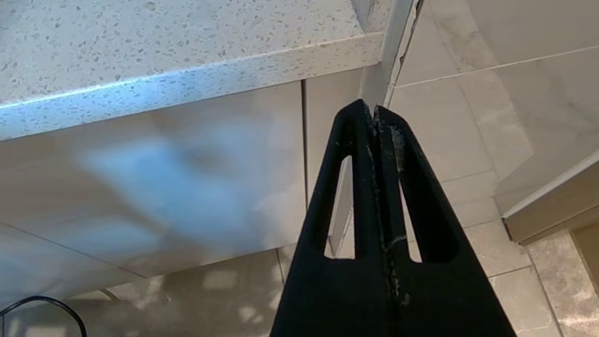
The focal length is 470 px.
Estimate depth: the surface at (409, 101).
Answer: about 13.9 inches
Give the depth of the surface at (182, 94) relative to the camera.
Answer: about 12.2 inches
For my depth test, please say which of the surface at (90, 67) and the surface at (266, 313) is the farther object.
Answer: the surface at (266, 313)
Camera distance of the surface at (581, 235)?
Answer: about 36.3 inches
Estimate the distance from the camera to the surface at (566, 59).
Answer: about 13.4 inches
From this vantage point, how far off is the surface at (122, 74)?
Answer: about 11.3 inches
